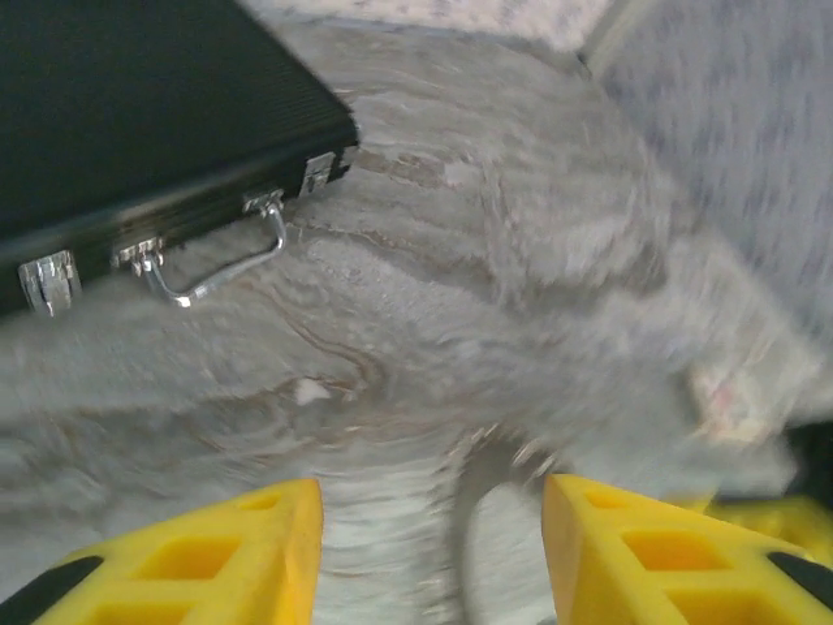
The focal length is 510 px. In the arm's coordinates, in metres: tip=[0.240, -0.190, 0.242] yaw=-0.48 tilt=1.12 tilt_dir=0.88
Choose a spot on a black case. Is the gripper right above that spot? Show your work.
Black case: pixel (154, 116)
Going straight down, the gripper lands at: (263, 618)
Gap right in the image ≈ -0.128 m
Gap up in the image ≈ 0.268 m
Image right, in the arm's axes = (cos(yaw), sin(yaw)) = (cos(-0.48), sin(-0.48)) = (0.887, -0.462)
Image up, in the arm's axes = (-sin(yaw), cos(yaw)) = (0.462, 0.887)
Move = gap right × image right + gap up × image up = -0.128 × (0.887, -0.462) + 0.268 × (0.462, 0.887) = (0.010, 0.297) m
Goal = tip + move = (0.240, -0.190) + (0.010, 0.297) = (0.250, 0.107) m
Length of the move = √(0.010² + 0.297²) = 0.297 m
Lined up (within 0.02 m)? 0.297 ≥ 0.02, so no
